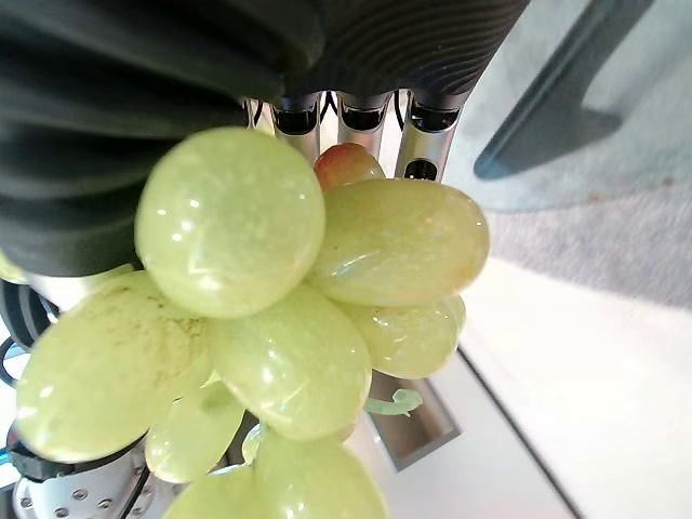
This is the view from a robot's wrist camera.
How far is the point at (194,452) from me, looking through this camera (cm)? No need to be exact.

10 cm

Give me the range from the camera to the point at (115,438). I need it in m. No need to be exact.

0.06 m

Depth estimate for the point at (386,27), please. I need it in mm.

63 mm

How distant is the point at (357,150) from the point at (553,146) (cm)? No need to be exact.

55 cm

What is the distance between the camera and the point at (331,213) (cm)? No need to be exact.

7 cm

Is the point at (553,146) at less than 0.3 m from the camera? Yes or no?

no

